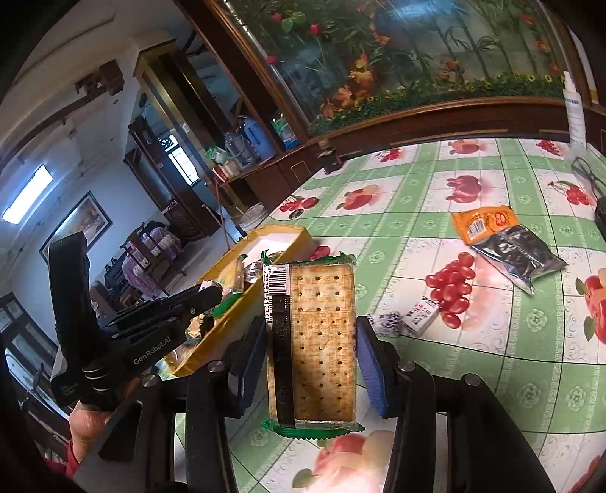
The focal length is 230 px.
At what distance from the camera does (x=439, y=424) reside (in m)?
0.118

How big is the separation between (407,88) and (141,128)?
385.2 cm

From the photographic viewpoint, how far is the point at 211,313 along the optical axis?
331 mm

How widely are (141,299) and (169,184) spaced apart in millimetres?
1886

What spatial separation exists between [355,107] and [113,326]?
1407 mm

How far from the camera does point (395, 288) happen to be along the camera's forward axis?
242 mm

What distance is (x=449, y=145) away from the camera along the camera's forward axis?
0.415 m

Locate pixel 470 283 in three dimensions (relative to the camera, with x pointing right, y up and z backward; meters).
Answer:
(0.161, -0.022, -0.193)

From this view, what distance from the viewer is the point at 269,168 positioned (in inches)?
60.75

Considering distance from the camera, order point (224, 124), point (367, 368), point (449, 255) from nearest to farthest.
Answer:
point (367, 368) → point (449, 255) → point (224, 124)

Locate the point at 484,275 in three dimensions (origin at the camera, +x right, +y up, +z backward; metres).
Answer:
(0.178, -0.014, -0.189)

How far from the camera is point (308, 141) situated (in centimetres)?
140.3

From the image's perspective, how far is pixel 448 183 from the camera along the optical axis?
329 millimetres

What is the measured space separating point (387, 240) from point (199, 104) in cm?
241.8

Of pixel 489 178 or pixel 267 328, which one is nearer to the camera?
pixel 267 328

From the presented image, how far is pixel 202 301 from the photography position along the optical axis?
0.195 m

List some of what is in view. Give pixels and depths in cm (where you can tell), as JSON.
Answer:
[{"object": "dark foil packet", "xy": [519, 258]}, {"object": "orange packet", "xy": [483, 222], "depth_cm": 21.3}, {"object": "long cracker pack", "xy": [314, 341], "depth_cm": 11.1}]

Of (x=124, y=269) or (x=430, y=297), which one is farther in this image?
(x=124, y=269)
